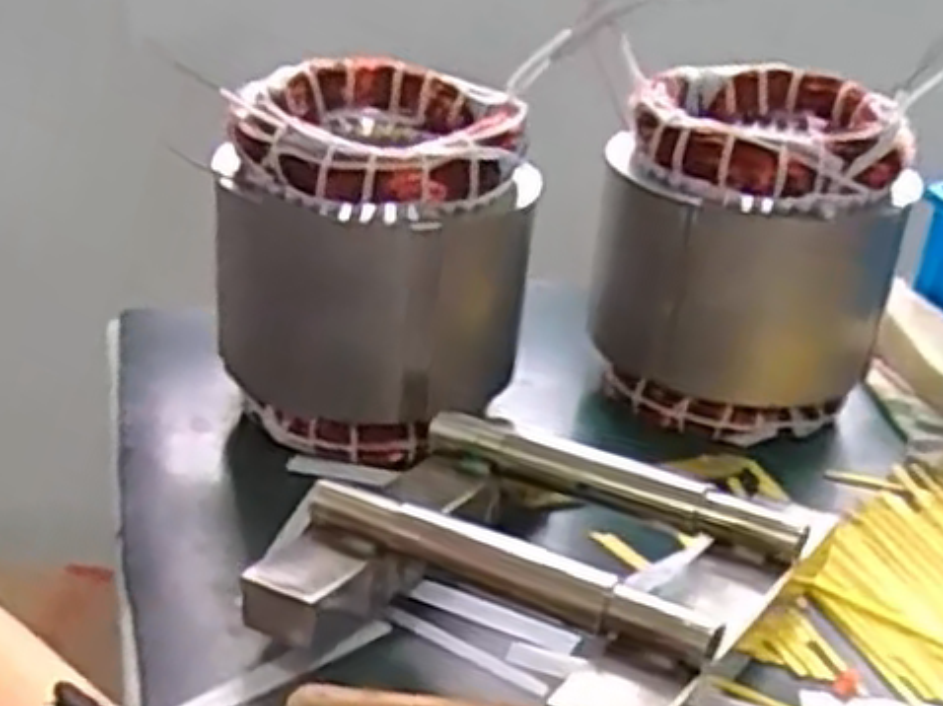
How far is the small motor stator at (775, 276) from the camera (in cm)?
71.5
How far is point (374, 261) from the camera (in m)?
0.61
